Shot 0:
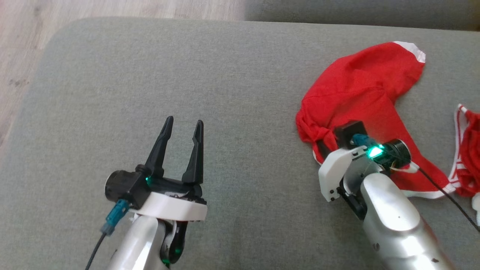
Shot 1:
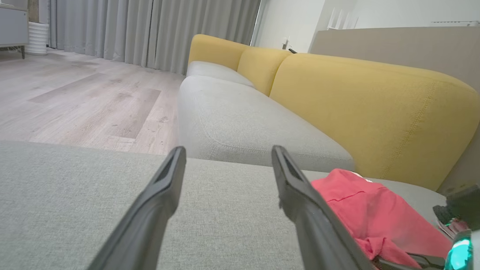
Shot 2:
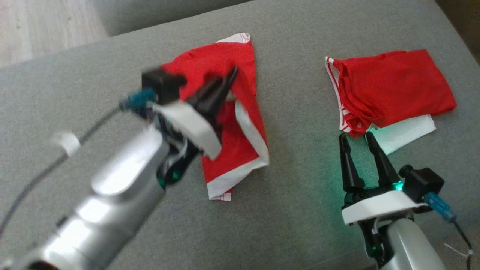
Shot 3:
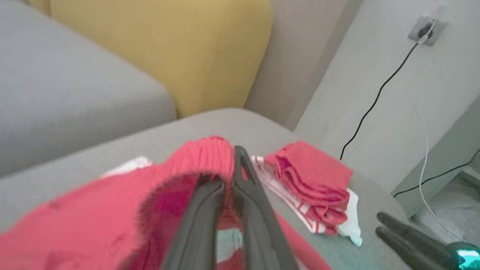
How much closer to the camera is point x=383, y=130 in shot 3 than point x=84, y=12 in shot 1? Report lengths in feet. 6.3 ft
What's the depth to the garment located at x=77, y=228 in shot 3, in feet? 0.7 ft
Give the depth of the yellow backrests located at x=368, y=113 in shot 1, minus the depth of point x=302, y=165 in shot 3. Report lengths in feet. 1.5 ft
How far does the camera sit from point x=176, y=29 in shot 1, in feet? 10.4 ft
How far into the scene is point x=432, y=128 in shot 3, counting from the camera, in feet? 2.7 ft
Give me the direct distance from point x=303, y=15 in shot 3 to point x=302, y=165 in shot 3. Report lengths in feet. 2.0 ft
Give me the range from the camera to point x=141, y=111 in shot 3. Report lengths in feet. 1.8 ft
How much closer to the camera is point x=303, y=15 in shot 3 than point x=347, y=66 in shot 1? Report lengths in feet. 0.9 ft
